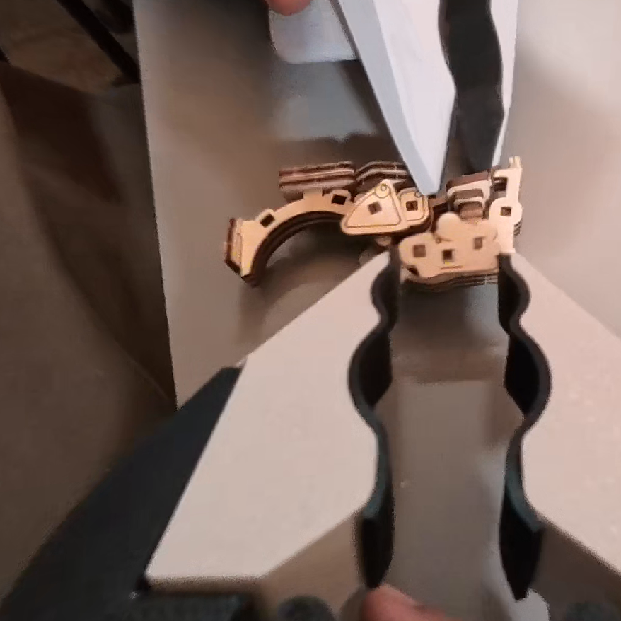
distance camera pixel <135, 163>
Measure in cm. Looks like 23.7cm.
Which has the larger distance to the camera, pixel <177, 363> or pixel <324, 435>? Pixel <177, 363> is more distant.
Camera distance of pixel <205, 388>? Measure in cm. Depth: 9.6cm.
